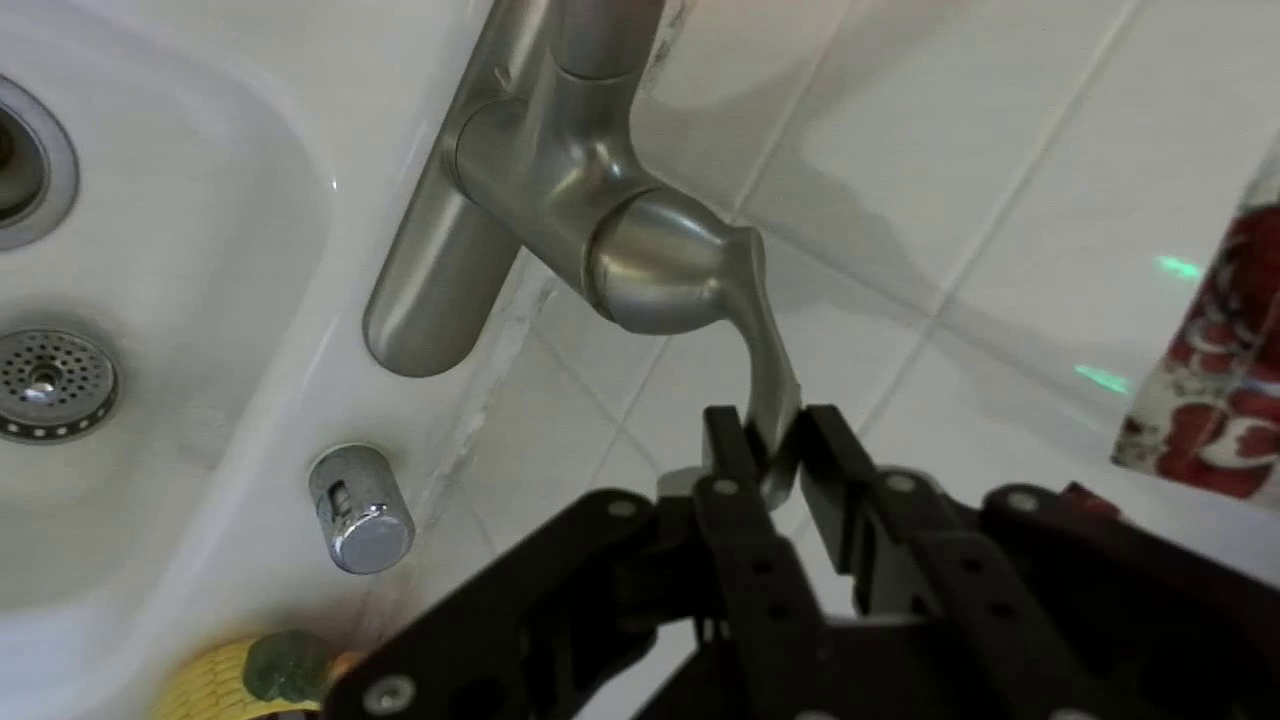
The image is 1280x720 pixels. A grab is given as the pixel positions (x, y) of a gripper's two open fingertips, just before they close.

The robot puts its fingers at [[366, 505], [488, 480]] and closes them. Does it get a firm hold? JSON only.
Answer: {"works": false, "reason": "finger_hits_object"}

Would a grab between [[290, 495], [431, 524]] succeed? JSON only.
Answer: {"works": true}

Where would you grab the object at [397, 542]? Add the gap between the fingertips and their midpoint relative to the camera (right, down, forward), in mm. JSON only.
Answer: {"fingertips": [[295, 523], [425, 493]], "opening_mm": 65, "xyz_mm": [-148, 75, 385]}

